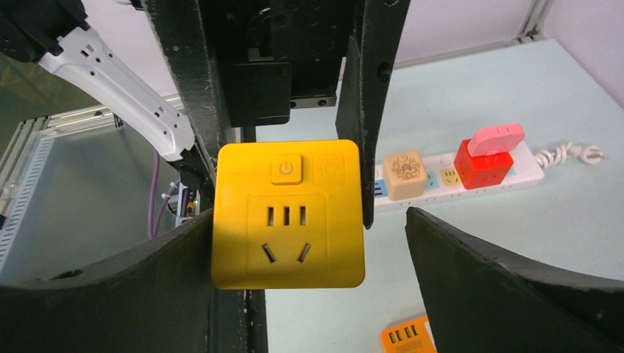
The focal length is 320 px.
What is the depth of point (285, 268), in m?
0.116
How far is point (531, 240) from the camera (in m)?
0.485
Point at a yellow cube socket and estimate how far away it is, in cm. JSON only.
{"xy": [289, 233], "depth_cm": 11.9}
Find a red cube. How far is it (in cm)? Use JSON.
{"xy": [484, 169], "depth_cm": 46.5}
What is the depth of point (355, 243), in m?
0.118
